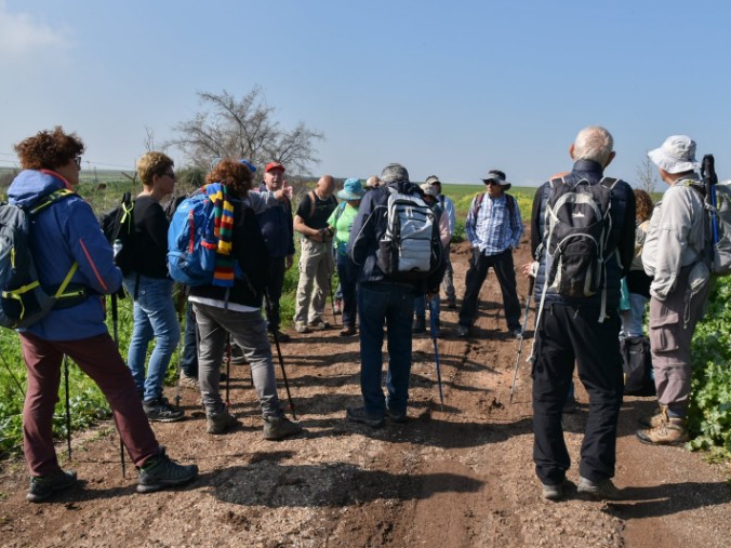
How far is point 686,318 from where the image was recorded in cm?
475

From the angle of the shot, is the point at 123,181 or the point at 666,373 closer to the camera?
the point at 666,373

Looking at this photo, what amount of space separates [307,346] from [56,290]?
433cm

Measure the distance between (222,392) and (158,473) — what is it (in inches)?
83.1

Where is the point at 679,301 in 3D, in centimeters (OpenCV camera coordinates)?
(234, 20, 477)

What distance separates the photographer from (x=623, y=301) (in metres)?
5.99

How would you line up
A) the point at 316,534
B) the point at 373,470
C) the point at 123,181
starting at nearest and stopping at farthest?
the point at 316,534 → the point at 373,470 → the point at 123,181

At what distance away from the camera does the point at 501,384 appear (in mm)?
6479

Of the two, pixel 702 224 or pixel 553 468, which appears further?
pixel 702 224

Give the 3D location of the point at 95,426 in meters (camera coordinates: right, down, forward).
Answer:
(-2.24, 1.27, 5.36)

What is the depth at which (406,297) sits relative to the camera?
201 inches

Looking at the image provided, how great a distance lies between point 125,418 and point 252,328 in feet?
3.73

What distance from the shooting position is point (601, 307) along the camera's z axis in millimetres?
3838

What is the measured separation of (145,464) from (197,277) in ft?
4.39

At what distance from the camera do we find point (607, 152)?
4.03 m

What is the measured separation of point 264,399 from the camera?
4886 mm

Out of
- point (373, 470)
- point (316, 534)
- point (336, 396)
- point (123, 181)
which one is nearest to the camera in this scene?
point (316, 534)

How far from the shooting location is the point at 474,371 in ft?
22.8

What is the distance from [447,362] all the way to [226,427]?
2.92 m

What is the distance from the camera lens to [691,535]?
3661 mm

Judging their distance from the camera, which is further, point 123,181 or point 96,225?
point 123,181

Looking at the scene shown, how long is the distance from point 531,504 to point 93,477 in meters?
2.93

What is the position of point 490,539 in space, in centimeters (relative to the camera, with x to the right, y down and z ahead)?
(70, 150, 358)
